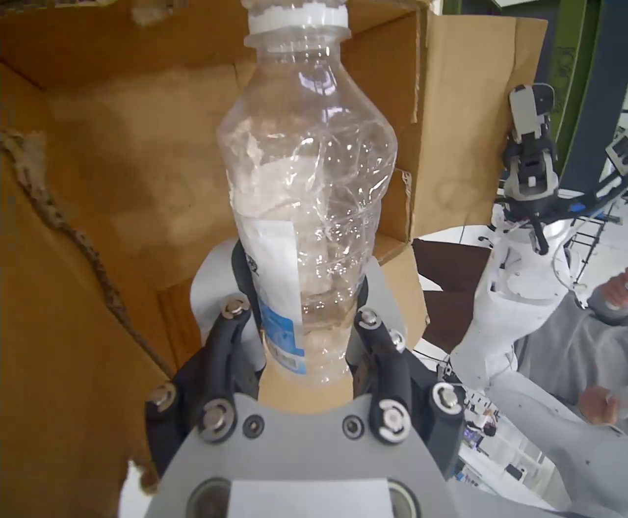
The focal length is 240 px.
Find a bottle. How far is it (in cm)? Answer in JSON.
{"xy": [308, 151], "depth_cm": 6.8}
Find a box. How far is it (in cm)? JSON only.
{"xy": [127, 103], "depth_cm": 21.4}
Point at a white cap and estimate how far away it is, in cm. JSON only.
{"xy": [315, 13], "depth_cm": 6.0}
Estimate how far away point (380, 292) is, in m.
0.104
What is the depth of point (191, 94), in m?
0.241
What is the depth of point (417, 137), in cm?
24.8
